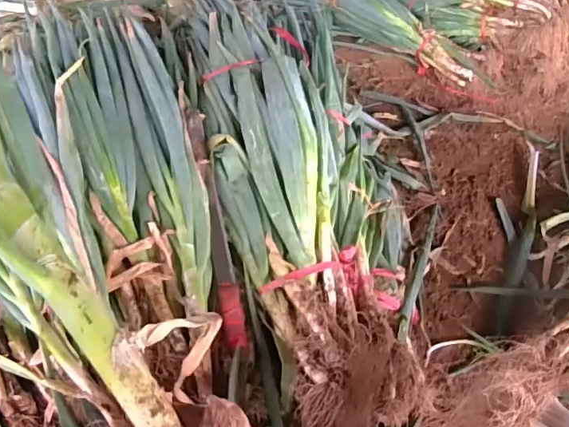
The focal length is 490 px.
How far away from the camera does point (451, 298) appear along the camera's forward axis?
111.6cm

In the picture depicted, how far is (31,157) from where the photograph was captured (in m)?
0.26

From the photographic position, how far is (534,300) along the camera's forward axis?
1083 mm

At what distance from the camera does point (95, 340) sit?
221 mm

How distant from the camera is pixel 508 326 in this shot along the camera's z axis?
3.451 ft

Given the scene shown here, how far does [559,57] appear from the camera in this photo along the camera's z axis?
164.0cm

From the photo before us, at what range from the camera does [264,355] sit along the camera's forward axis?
0.81 metres

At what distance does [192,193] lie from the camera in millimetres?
843

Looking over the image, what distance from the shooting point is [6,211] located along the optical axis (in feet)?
0.75
